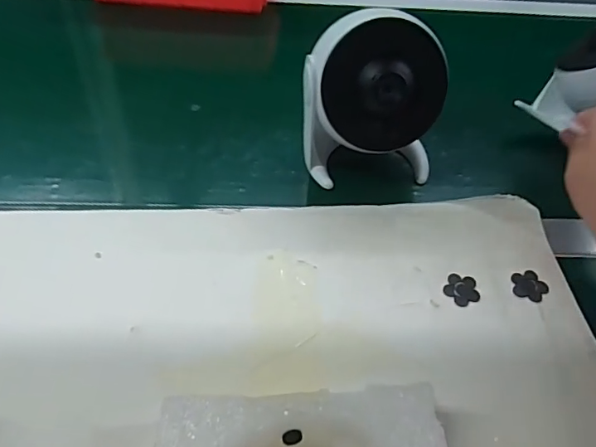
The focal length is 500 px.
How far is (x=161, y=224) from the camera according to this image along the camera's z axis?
397mm

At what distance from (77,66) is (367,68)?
55.6cm

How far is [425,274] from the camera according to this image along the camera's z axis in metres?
0.38

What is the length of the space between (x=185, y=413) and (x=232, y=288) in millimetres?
110

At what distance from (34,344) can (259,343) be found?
143mm

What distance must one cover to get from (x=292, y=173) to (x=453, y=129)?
18.6 centimetres

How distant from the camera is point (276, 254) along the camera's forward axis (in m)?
0.38

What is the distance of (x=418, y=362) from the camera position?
0.33 meters

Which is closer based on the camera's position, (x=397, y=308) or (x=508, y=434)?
(x=508, y=434)

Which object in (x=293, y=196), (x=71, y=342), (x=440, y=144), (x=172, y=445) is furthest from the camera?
(x=440, y=144)

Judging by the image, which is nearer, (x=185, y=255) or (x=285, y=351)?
(x=285, y=351)

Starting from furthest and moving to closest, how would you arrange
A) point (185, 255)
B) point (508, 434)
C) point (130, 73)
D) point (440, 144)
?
point (130, 73) → point (440, 144) → point (185, 255) → point (508, 434)

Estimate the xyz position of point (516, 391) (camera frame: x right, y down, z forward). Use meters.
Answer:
(0.139, 0.107, 0.317)

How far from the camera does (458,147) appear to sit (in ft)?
1.61

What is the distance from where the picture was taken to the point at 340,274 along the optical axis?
1.234 ft

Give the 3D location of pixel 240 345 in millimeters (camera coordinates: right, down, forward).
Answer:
(-37, 80, 333)

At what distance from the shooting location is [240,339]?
0.34 meters

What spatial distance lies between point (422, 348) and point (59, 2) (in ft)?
2.27

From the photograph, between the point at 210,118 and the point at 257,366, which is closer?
the point at 257,366

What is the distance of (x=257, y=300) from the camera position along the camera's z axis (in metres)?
0.36

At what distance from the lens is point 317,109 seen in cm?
40.5

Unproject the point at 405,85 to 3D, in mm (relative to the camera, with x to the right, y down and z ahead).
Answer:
(86, -110, 391)

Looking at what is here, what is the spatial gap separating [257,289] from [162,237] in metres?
0.09
